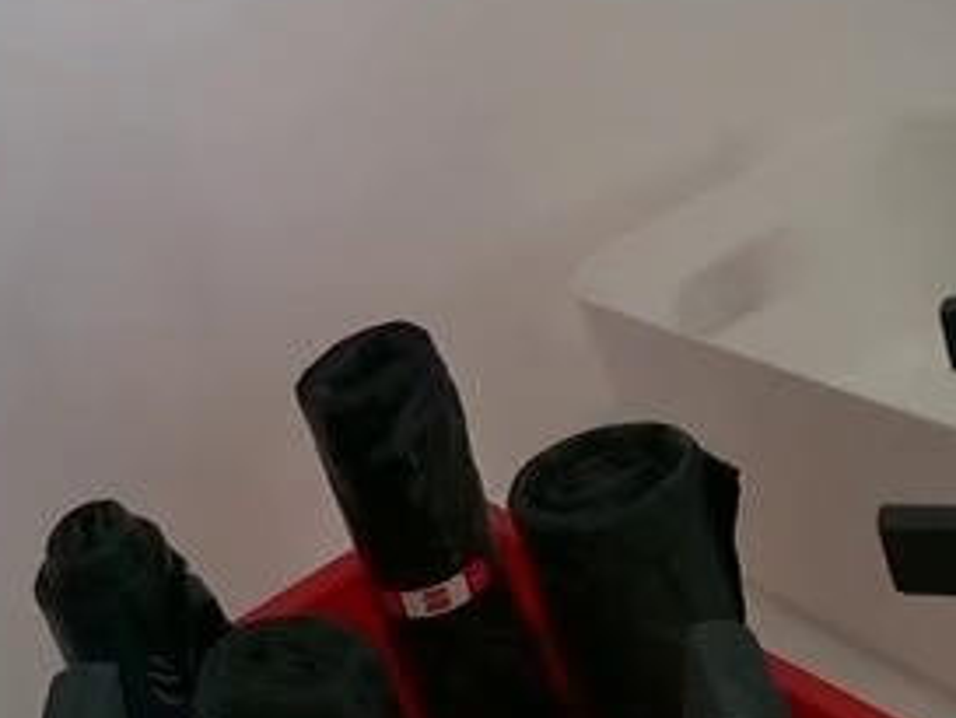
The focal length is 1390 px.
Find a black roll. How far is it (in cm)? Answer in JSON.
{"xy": [379, 397], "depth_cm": 39.3}
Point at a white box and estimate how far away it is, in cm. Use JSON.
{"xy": [768, 323], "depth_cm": 60.2}
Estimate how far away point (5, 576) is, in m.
0.523
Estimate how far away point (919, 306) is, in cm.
61.6
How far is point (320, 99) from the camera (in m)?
0.556
